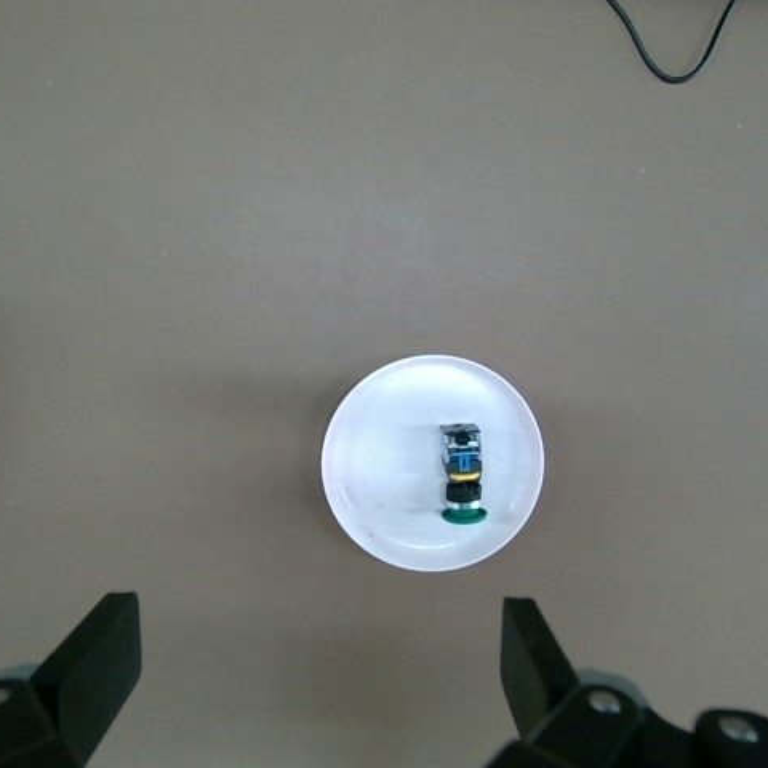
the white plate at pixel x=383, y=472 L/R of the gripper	Right.
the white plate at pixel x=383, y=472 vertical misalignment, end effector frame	0.056 metres down.
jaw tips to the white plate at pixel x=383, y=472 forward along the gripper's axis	0.362 metres.
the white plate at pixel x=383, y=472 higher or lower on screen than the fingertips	Higher.
